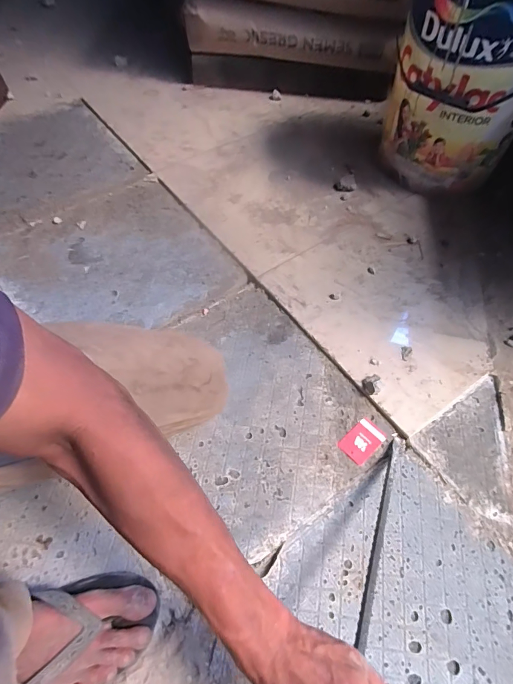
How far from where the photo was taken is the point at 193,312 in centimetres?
69.5

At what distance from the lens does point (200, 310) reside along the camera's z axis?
0.696 meters

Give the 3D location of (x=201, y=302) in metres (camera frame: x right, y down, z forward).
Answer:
(-0.098, -0.065, 0.709)

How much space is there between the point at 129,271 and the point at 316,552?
58.7 centimetres

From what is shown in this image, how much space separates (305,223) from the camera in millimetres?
811

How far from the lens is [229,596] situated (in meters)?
0.281

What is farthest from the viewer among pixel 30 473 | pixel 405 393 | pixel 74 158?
pixel 74 158

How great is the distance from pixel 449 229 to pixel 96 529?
2.690 feet

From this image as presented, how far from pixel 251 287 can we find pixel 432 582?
54.7 cm

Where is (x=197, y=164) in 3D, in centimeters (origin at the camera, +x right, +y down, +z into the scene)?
(-13.4, -40.3, 94.2)

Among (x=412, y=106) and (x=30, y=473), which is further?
(x=412, y=106)

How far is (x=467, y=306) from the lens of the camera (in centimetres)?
68.0

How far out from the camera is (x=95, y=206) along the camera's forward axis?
865 mm

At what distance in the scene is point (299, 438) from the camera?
1.829 feet

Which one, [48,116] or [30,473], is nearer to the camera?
[30,473]

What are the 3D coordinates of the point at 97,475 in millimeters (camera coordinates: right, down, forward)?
(-106, 92, 254)

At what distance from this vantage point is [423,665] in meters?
0.396

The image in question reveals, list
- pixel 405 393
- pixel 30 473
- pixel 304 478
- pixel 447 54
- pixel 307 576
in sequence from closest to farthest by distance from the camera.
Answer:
pixel 30 473 < pixel 307 576 < pixel 304 478 < pixel 405 393 < pixel 447 54

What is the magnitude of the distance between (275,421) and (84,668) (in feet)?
1.196

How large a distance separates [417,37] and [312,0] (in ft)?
1.125

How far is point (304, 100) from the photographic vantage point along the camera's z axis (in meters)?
1.076

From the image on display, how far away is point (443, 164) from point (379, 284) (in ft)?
0.983

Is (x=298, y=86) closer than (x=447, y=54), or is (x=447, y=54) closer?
(x=447, y=54)
